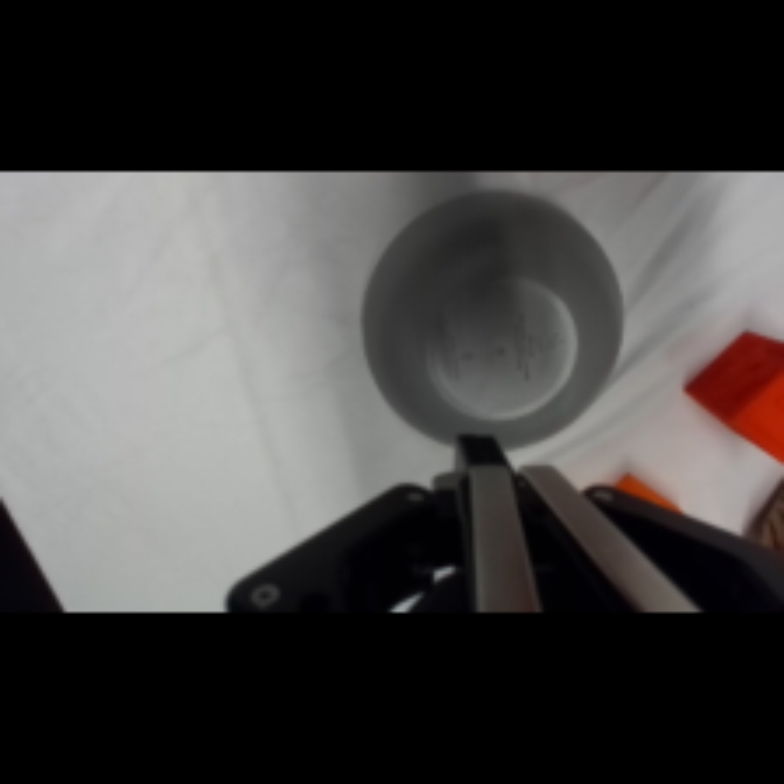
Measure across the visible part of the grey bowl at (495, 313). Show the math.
Real size ≈ 15.7 cm
Edges: (365, 320), (621, 320)
Apparent size = 621 - 365 = 256 px
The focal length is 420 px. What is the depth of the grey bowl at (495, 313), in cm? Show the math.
Depth = focal length * real size / apparent size = 420 * 15.7 / 256 = 25.8 cm
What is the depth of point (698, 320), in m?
0.292
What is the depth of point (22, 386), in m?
0.336
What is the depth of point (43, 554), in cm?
39.0
